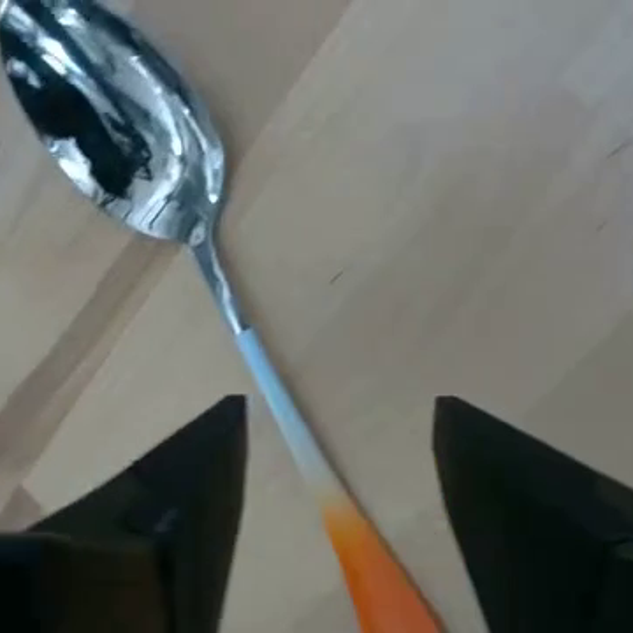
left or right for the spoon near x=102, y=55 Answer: Left.
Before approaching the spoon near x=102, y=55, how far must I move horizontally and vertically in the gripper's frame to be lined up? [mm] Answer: Left 54mm, then up 70mm.
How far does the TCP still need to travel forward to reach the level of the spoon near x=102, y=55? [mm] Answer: Roughly 64mm.
